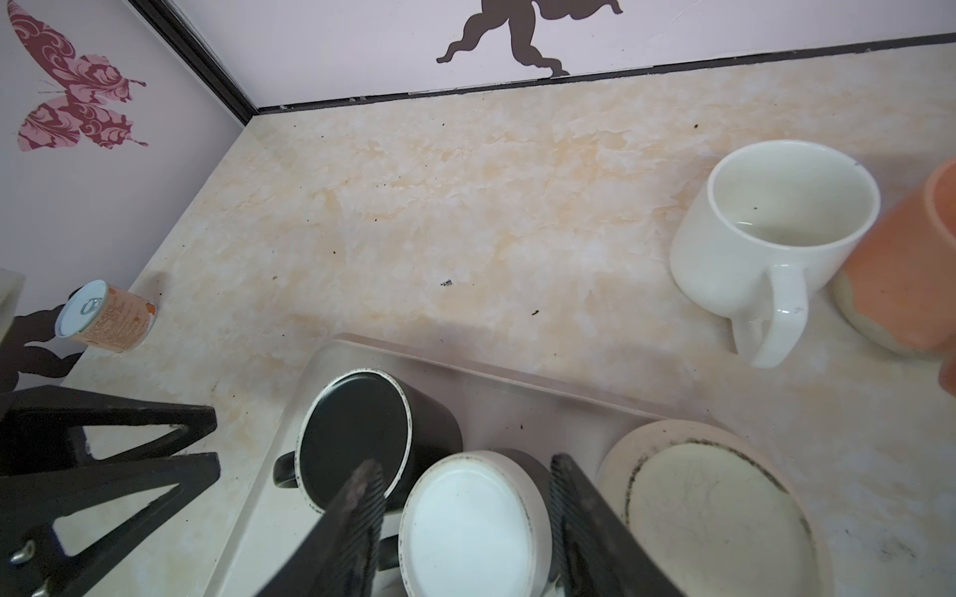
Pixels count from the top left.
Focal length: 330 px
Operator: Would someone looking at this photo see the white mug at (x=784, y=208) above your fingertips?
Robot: yes
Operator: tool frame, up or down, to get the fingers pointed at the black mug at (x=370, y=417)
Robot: down
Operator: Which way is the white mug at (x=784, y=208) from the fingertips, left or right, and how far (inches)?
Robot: right by 9.7 in
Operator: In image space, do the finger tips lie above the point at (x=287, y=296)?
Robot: no
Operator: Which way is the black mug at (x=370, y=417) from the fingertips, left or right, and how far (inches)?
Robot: left by 2.2 in
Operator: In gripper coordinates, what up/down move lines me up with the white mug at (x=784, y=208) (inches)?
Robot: up by 0.8 in
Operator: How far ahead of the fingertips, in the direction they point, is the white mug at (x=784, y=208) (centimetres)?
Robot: 18.7 cm
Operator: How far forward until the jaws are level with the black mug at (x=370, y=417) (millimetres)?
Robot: 88 mm
